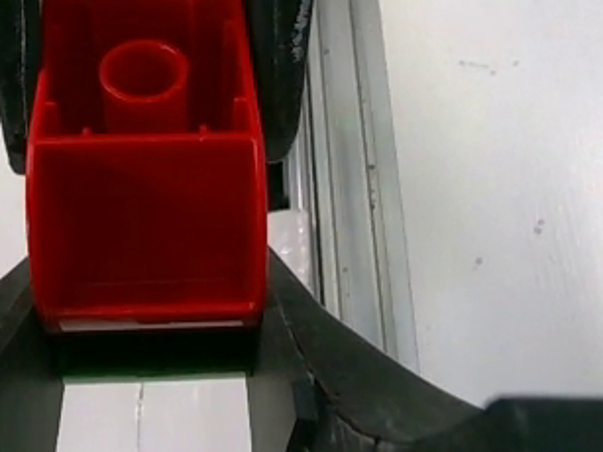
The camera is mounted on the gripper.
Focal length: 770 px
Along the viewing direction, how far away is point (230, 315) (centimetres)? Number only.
11.1
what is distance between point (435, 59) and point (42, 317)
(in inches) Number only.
19.5
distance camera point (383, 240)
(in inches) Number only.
21.3
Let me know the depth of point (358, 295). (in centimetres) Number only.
53.7
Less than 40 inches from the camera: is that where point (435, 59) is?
yes
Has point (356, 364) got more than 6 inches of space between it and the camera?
no
